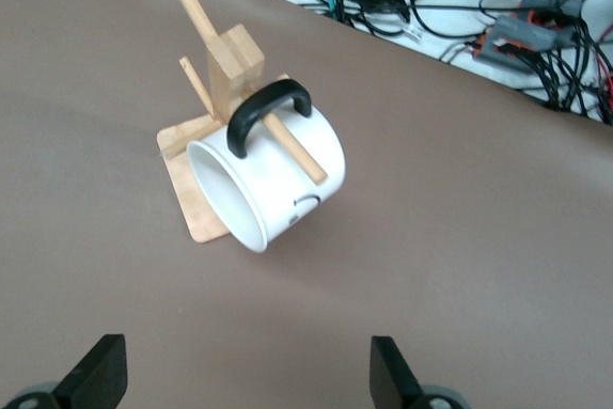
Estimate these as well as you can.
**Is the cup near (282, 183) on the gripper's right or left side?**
Right

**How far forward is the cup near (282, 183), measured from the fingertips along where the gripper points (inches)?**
5 inches

